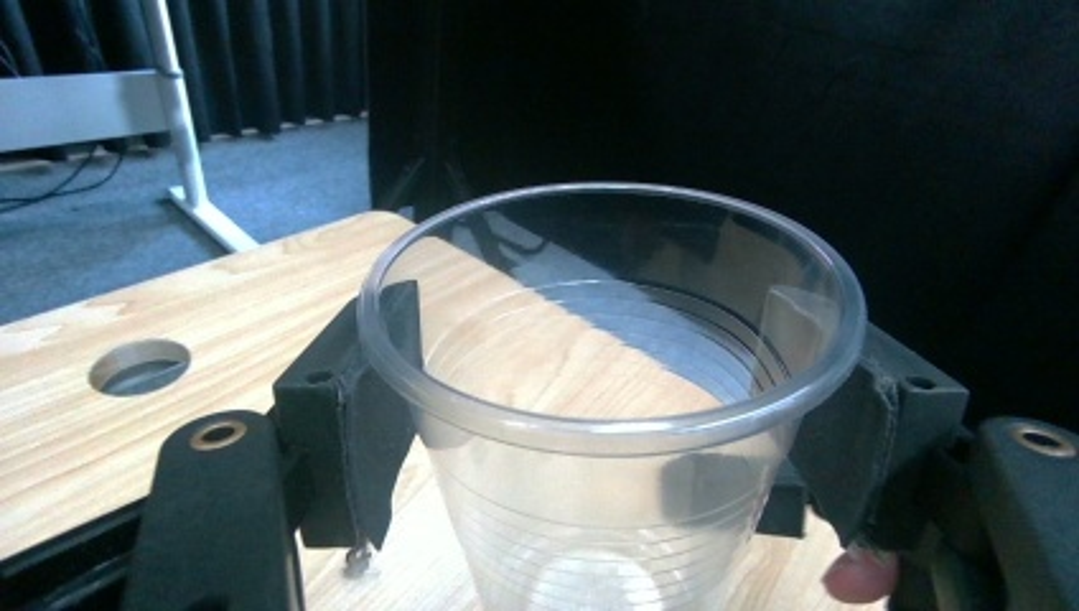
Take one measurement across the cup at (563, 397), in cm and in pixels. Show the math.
True size ≈ 4.9 cm
Opposite edges: (408, 397), (823, 397)
Size in pixels = 823 - 408 = 415 px
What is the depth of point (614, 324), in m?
0.14
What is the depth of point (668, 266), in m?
0.13
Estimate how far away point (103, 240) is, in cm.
142.6
